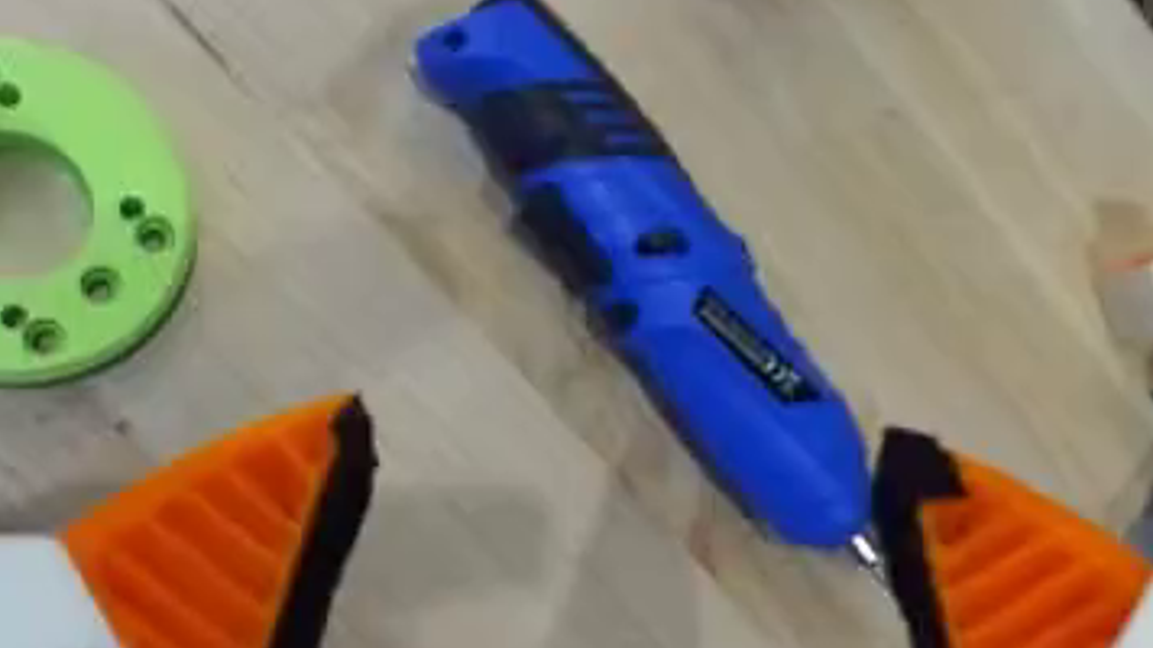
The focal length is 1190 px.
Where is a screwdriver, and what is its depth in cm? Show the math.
Pixel: (636, 273)
Edges: (457, 14), (863, 539)
Span in pixels = sqrt((863 - 457)^2 + (539 - 14)^2) = 664 px
True span ≈ 20.1 cm
Distance from the camera = focal length * true span / span in pixels = 1190 * 20.1 / 664 = 36.0 cm
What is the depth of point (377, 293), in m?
0.354
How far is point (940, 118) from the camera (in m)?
0.453
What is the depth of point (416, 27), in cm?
36.7
